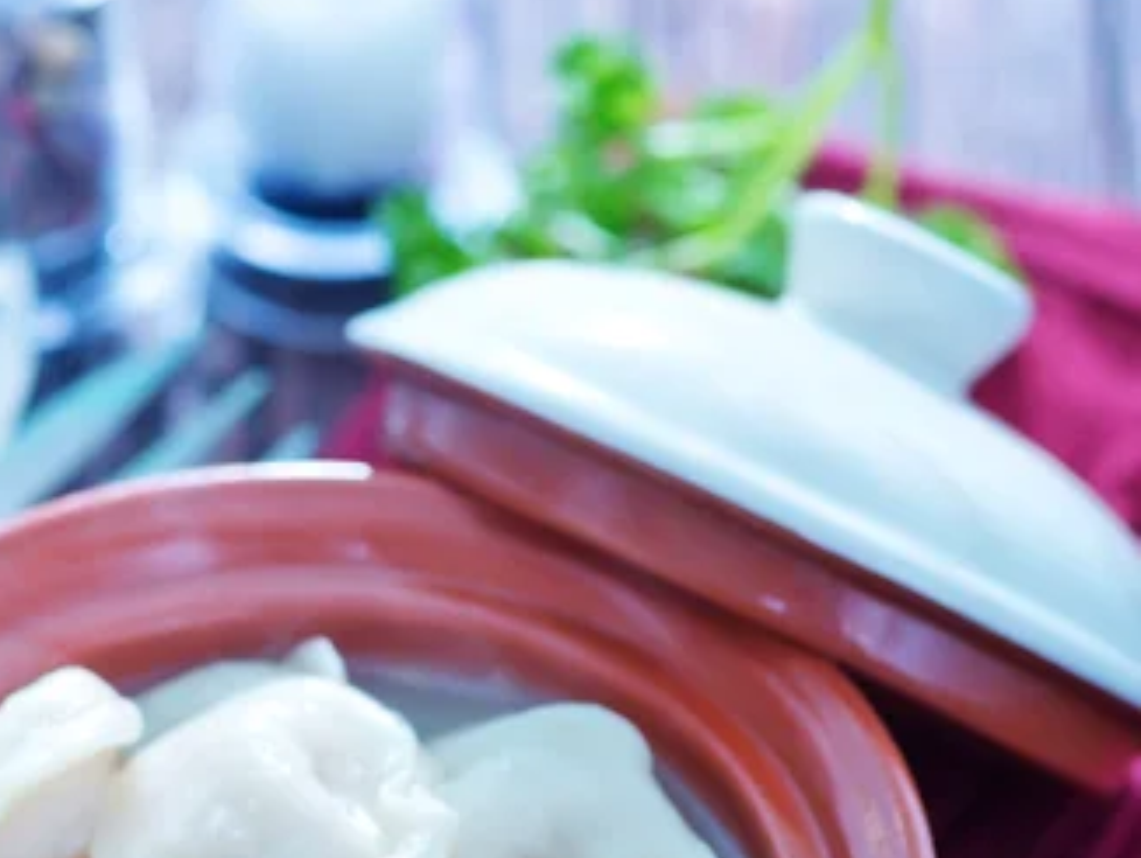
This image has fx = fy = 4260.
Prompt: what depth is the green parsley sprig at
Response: around 629 mm

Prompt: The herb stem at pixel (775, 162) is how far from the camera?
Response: around 609 mm

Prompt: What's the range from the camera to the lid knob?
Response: around 539 mm

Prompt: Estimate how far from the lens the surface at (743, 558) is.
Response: around 502 mm

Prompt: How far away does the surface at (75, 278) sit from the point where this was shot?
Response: around 630 mm

